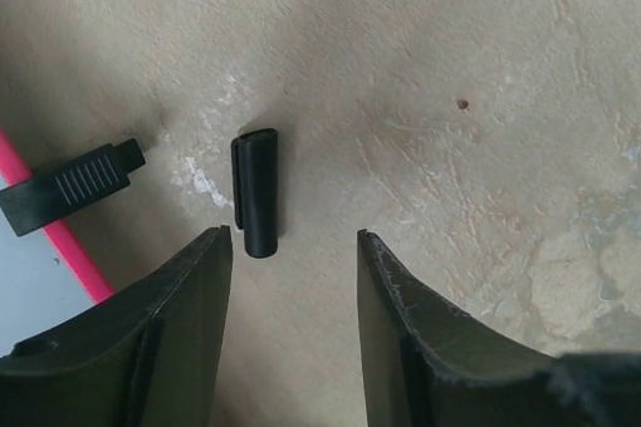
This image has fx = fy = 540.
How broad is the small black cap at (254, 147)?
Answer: 13 mm
